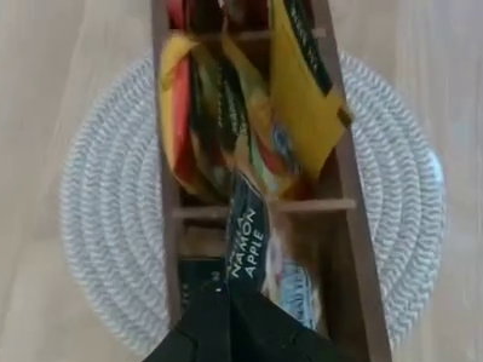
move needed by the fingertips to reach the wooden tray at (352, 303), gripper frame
5.2 centimeters to the right; 2.2 centimeters down; 2.9 centimeters forward.

